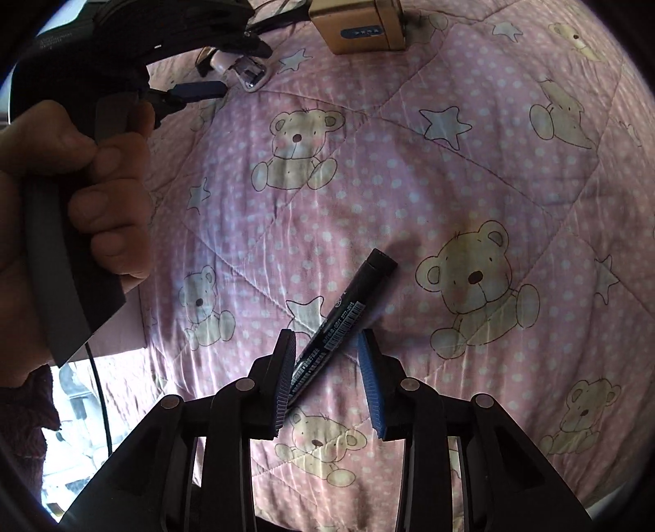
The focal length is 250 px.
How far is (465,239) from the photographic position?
10.6 centimetres

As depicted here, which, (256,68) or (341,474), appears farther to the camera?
(256,68)

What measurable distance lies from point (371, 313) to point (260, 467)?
0.158m

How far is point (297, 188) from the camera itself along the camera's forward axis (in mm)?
140

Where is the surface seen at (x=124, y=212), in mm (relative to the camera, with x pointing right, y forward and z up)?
(-80, 76, 23)

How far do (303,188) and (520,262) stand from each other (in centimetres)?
12.3

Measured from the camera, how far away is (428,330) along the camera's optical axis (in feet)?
0.367

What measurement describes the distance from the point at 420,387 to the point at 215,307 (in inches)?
5.58

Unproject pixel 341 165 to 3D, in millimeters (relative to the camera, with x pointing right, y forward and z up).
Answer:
(9, 129, 58)

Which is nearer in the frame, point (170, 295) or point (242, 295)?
point (242, 295)

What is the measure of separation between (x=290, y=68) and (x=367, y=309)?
179mm

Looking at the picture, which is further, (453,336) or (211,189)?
(211,189)

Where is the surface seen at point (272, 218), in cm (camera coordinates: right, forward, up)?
(-3.1, 14.6, 3.1)

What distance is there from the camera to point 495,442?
4.7 centimetres

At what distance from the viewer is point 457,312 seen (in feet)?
0.351

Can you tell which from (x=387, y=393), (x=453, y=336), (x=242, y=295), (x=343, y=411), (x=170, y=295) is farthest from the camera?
(x=170, y=295)

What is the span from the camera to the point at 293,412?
140 mm

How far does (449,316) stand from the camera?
0.355 ft

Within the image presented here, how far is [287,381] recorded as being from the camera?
0.098 meters

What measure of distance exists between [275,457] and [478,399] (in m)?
0.153

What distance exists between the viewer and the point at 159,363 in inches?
7.80

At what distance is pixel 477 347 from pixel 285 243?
0.118 m

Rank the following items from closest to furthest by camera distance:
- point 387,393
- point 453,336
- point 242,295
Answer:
point 387,393 < point 453,336 < point 242,295
